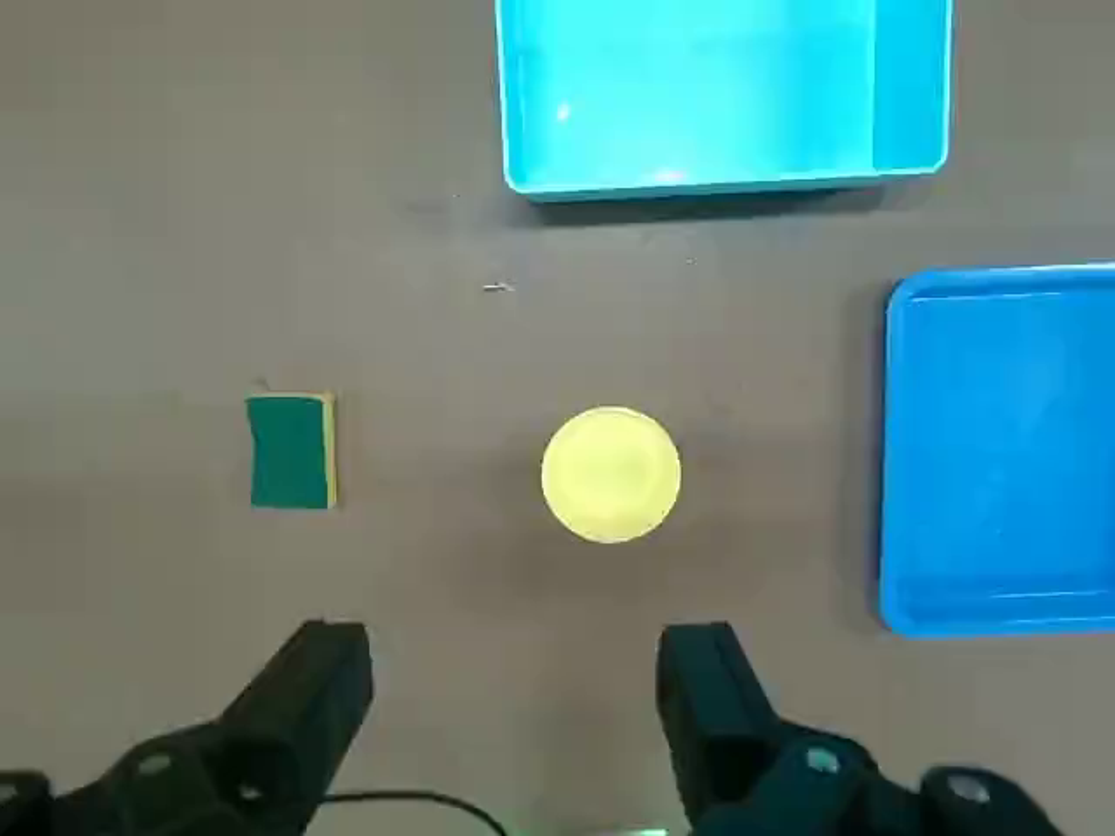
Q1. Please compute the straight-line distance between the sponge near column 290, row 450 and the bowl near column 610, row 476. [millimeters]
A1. 293 millimeters

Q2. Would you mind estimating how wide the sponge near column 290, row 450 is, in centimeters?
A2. Somewhere near 7.9 centimeters.

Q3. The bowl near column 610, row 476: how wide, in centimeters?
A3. Something like 12.2 centimeters.

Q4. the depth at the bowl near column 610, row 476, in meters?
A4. About 0.600 meters from the camera.

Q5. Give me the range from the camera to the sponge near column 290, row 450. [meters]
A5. Estimated at 0.614 meters.

